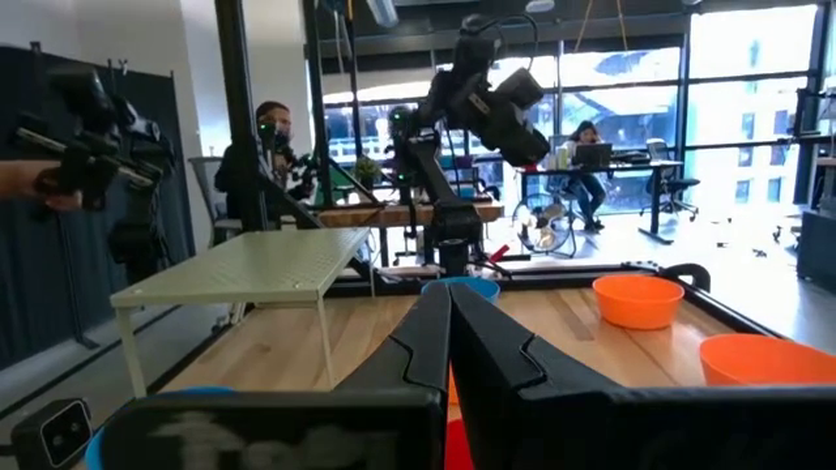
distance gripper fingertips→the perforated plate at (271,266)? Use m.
~0.433 m

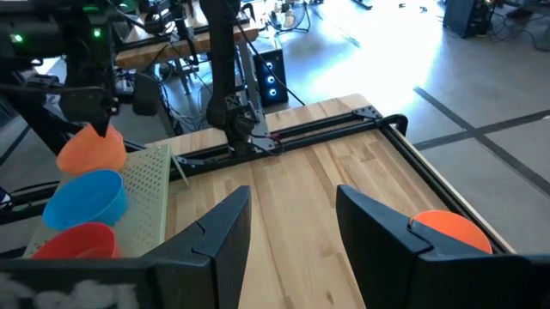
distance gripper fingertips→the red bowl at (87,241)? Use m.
~0.417 m

